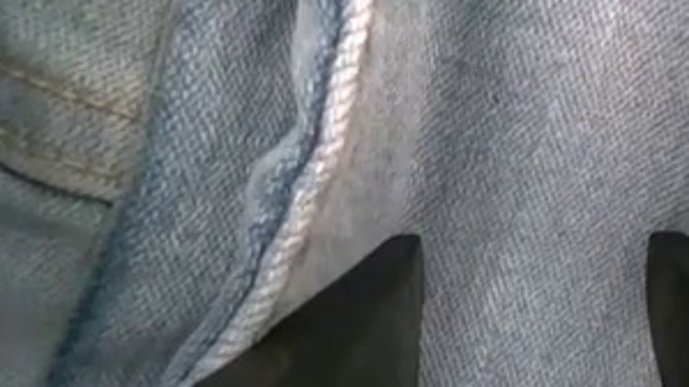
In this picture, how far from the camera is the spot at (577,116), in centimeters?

Approximately 10.5 centimeters

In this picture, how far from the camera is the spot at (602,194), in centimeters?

Approximately 10.7 centimeters

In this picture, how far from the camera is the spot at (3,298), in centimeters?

Approximately 12.1 centimeters

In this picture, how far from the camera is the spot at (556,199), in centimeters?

Approximately 10.9 centimeters

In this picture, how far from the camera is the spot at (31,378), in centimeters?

Approximately 12.4 centimeters

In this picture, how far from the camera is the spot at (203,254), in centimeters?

Approximately 11.2 centimeters

